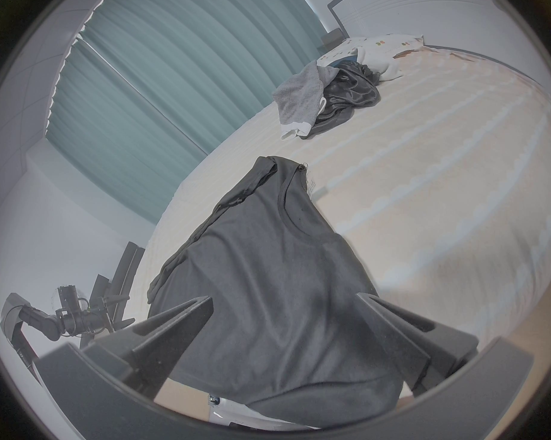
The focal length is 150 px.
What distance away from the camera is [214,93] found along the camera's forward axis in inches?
45.20

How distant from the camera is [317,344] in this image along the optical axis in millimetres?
120

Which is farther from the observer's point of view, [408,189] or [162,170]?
[162,170]

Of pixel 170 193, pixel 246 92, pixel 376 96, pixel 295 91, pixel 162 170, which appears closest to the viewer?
pixel 376 96

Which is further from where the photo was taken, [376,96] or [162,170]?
[162,170]

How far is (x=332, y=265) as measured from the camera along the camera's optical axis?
0.150 metres

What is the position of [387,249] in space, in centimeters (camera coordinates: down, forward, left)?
(2.9, 13.1, -11.1)

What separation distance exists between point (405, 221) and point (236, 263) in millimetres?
237

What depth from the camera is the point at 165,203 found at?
2.013 m

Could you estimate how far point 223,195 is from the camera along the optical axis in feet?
1.519

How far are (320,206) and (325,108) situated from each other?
25.7cm

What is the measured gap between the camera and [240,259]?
0.805 feet

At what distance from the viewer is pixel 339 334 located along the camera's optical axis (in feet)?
0.369

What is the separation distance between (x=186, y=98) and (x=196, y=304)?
180.2cm

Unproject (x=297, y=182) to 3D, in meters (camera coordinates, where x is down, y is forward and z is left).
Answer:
(-0.064, 0.261, -0.038)

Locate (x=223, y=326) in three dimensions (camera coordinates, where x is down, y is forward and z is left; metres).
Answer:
(0.151, 0.188, 0.074)

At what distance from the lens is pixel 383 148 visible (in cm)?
19.5

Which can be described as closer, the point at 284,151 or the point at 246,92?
the point at 284,151

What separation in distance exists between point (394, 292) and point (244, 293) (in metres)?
0.178

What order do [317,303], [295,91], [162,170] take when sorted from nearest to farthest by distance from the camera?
[317,303] → [295,91] → [162,170]

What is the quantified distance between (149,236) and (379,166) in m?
2.955

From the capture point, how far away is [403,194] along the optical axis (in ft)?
0.479

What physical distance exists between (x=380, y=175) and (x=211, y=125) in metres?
1.703
